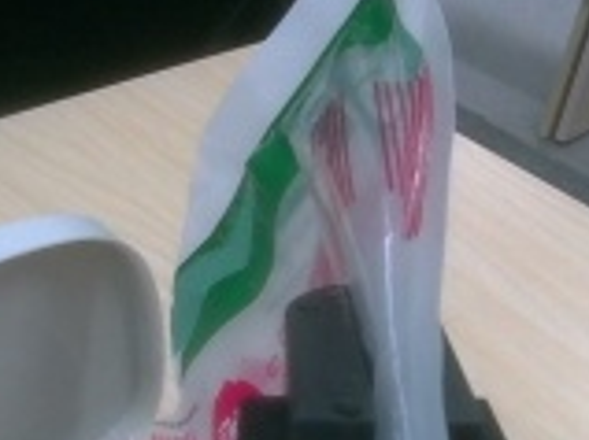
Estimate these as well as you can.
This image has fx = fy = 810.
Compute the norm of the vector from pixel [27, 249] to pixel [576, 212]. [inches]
16.3 in
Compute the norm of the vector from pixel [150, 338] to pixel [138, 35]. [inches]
27.6 in
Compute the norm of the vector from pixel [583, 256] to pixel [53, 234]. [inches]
14.8 in
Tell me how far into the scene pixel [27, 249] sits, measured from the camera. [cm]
15.5 cm
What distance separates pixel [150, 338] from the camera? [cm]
19.3 cm
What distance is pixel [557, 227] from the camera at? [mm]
489 mm
